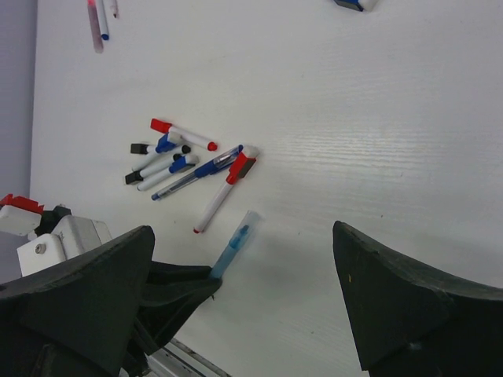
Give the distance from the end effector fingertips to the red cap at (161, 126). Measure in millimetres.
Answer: 245 mm
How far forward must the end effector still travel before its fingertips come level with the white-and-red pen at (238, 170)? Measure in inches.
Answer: 4 in
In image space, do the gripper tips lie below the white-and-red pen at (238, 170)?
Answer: Yep
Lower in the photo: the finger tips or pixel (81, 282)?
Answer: Pixel (81, 282)
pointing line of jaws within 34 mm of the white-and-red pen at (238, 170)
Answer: Nope
